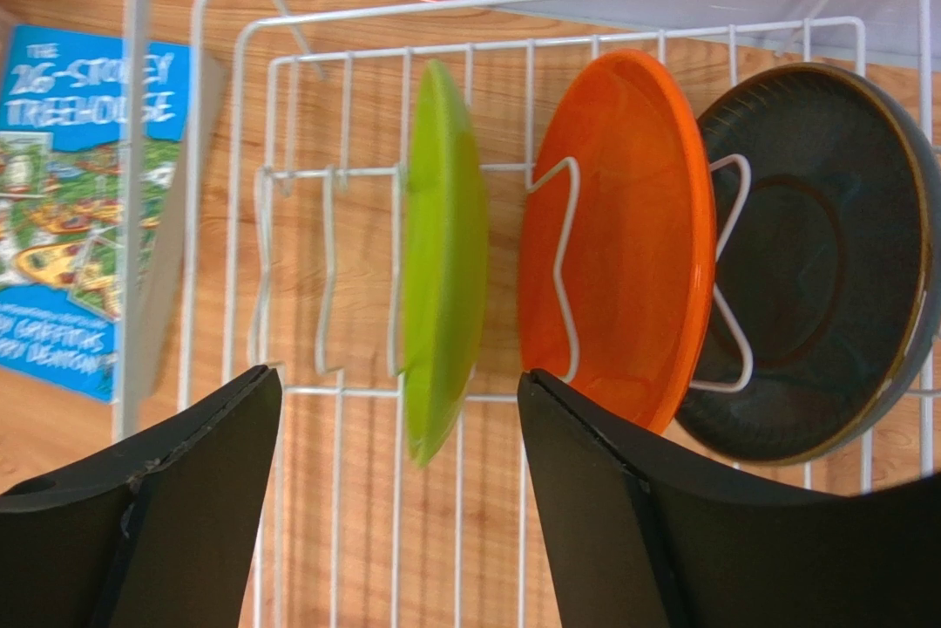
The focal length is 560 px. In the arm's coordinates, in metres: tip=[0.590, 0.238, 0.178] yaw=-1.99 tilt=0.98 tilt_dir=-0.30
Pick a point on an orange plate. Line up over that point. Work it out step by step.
Orange plate: at (637, 267)
Where the gripper would land: (448, 368)
Offset right in the image ≈ 0.071 m
Offset up in the image ≈ 0.033 m
Image right, in the arm's axes = (cos(yaw), sin(yaw)) = (cos(-1.99), sin(-1.99)) = (-0.407, -0.913)
Image up, in the arm's axes = (-sin(yaw), cos(yaw)) = (0.913, -0.407)
Move = offset right × image right + offset up × image up = 0.071 × (-0.407, -0.913) + 0.033 × (0.913, -0.407) = (0.001, -0.078) m
Target = tip + move = (0.590, 0.238) + (0.001, -0.078) = (0.591, 0.160) m
Distance to move = √(0.001² + (-0.078)²) = 0.078 m
Lined up before moving (within 0.02 m)? 0.078 ≥ 0.02, so no
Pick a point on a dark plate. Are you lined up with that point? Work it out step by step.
Dark plate: at (835, 267)
Where the gripper would land: (448, 368)
Offset right in the image ≈ 0.138 m
Offset up in the image ≈ 0.033 m
Image right, in the arm's axes = (cos(yaw), sin(yaw)) = (cos(-1.99), sin(-1.99)) = (-0.407, -0.913)
Image up, in the arm's axes = (-sin(yaw), cos(yaw)) = (0.913, -0.407)
Move = offset right × image right + offset up × image up = 0.138 × (-0.407, -0.913) + 0.033 × (0.913, -0.407) = (-0.026, -0.139) m
Target = tip + move = (0.590, 0.238) + (-0.026, -0.139) = (0.564, 0.099) m
Distance to move = √((-0.026)² + (-0.139)²) = 0.141 m
Lined up (within 0.02 m)? 0.141 ≥ 0.02, so no
